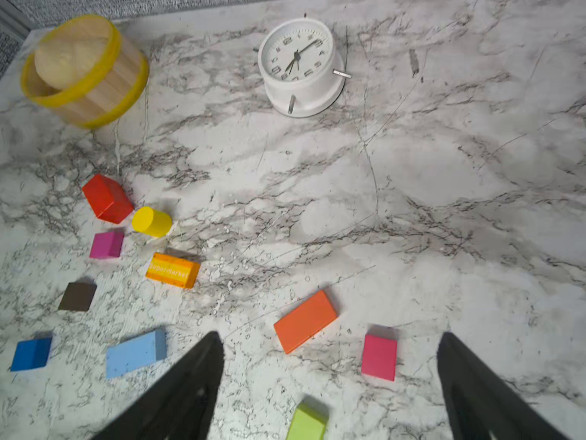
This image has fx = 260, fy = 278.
Operator: How would the gripper need to translate, in its own coordinates, for its tips to touch the blue cube at (31, 351), in inches? Digits only. Use signs: + is right and down and forward.
Robot: (-13.6, 7.6, 5.3)
Operator: How far does the hand have to reach forward to get level with the magenta cube at (108, 241), in inches? Digits only.
Robot: 8.4
Operator: Would a 10 in advance of the TCP along its approach vector fall short of the yellow cylinder at (151, 222)? (Y/N)
Robot: N
Operator: Figure out whether the yellow cylinder at (151, 222) lies left or right of the hand.
Robot: left
Operator: The magenta cube at (108, 241) - right of the hand or not? (Y/N)
Robot: N
